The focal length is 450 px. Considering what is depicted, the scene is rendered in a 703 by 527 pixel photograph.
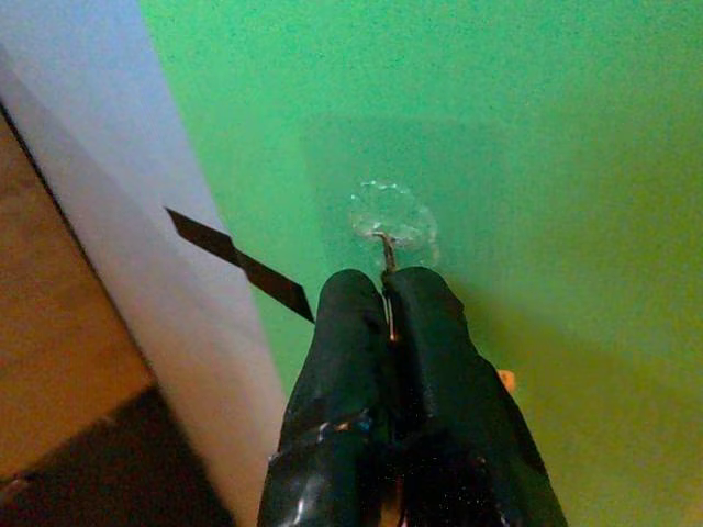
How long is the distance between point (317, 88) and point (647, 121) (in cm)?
6.5

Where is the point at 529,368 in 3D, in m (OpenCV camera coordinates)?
(0.041, 0.025, 0.101)

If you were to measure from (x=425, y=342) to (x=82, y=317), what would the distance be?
514 millimetres

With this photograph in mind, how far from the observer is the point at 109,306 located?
0.504 m

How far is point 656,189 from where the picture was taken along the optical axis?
0.069m

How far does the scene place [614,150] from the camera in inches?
2.74

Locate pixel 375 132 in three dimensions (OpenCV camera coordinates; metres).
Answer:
(0.005, -0.027, 0.098)

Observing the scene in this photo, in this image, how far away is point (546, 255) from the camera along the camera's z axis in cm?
8.5

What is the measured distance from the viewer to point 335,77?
9.7 cm

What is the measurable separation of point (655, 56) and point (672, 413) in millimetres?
64

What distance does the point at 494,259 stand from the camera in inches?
3.68

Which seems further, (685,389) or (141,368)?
(141,368)

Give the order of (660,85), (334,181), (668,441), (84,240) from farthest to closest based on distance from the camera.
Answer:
(84,240), (334,181), (668,441), (660,85)

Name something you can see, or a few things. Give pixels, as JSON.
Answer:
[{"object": "small clear stick-on hook", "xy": [392, 215]}]

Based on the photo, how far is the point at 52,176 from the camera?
39.6 cm

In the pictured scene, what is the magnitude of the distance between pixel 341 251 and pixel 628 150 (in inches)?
3.02

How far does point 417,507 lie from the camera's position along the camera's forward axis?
6.1cm

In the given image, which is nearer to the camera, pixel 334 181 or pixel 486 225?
pixel 486 225
